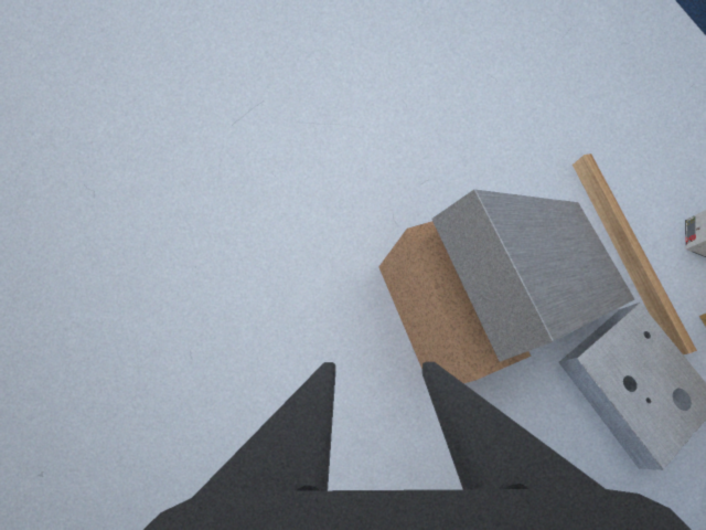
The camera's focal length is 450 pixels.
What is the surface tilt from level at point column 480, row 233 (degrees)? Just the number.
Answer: 61
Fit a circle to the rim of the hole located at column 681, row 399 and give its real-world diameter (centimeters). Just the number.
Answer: 1.5
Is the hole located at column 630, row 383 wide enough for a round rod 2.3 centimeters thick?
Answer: No.
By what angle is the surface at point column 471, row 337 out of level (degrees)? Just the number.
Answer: 0
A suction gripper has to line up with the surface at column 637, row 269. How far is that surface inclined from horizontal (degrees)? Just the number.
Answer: 89
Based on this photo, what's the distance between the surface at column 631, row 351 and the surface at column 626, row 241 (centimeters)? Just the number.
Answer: 9.5
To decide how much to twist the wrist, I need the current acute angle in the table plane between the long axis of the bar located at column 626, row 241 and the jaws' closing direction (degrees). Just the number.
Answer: 73
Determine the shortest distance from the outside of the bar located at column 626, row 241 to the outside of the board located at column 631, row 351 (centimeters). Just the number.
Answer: 1.0
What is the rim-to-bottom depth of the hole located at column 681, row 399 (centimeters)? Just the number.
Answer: 0.8
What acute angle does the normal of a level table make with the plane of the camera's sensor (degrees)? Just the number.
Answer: 65
